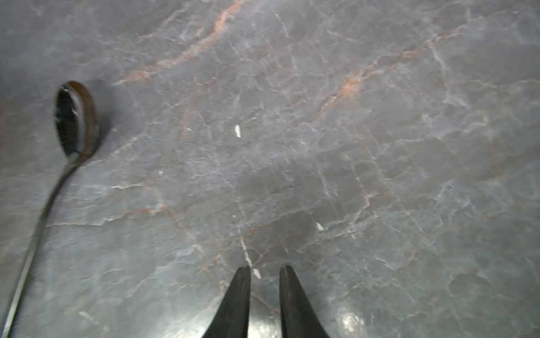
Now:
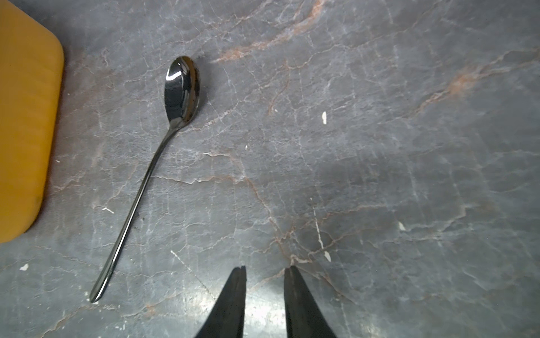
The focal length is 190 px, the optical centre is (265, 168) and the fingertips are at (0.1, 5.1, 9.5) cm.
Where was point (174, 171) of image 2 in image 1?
[78, 214]
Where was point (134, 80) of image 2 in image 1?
[17, 113]
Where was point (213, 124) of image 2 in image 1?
[121, 153]
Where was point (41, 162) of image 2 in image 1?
out of view
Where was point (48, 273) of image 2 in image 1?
out of view
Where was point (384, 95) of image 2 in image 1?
[289, 103]
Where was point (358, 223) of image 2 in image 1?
[282, 232]
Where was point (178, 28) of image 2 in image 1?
[71, 50]
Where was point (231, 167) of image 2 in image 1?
[145, 198]
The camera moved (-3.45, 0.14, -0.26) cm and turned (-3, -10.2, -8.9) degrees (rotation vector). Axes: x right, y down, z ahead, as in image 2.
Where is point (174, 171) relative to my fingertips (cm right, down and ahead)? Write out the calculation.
In image 1: (78, 214)
Lens distortion: small
With the camera's turn undone = (78, 214) rotated by (3, 10.2, 8.9) degrees = (133, 175)
Parallax in x = 133 - 174 = -41 px
Pixels from centre = 133 - 265 = -132 px
Depth = (focal length * move right - pixels from centre * move ahead) / parallax = (190 * (-3.45) - (-132) * (-0.26)) / (-41) = (-655.5 - 34.32) / (-41) = -689.82 / (-41) = 16.8 cm
Right of the camera = (x - centre x) * depth / focal length = (174 - 265) * 16.8 / 190 = -8.0 cm
Down from the camera = (y - centre y) * depth / focal length = (171 - 168) * 16.8 / 190 = 0.3 cm
From the fingertips = (right, down, depth) - fingertips = (-8.0, 0.3, 16.8) - (0.1, 5.1, 9.5) = (-8.1, -4.8, 7.3) cm
Between the fingers? no
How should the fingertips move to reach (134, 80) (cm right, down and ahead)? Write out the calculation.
In image 1: (17, 113)
Lens distortion: small
With the camera's turn undone = (17, 113) rotated by (3, 10.2, 8.9) degrees = (98, 83)
Parallax in x = 98 - 134 = -36 px
Pixels from centre = 98 - 265 = -167 px
Depth = (focal length * move right - pixels from centre * move ahead) / parallax = (190 * (-3.45) - (-167) * (-0.26)) / (-36) = (-655.5 - 43.42) / (-36) = -698.92 / (-36) = 19.4 cm
Right of the camera ≈ -13.4 cm
Down from the camera ≈ -8.3 cm
From the fingertips = (right, down, depth) - fingertips = (-13.4, -8.3, 19.4) - (0.1, 5.1, 9.5) = (-13.5, -13.4, 9.9) cm
Between the fingers? no
